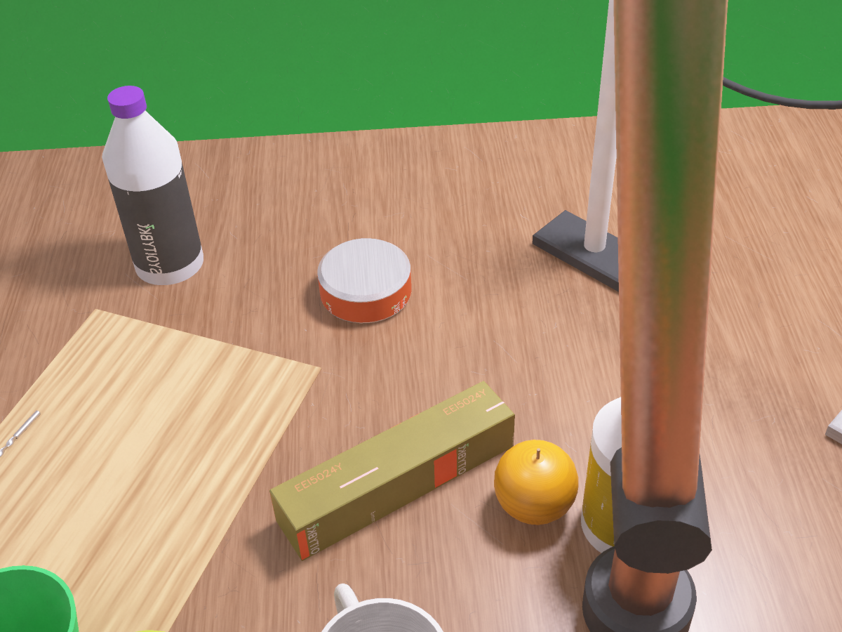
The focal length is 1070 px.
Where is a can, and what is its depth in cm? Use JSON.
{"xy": [364, 280], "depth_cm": 95.5}
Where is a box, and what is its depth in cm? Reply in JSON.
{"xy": [392, 469], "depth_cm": 79.8}
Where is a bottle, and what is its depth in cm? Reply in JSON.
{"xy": [150, 192], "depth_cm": 93.4}
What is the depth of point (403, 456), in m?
0.806
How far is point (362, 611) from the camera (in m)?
0.658
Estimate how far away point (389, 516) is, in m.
0.818
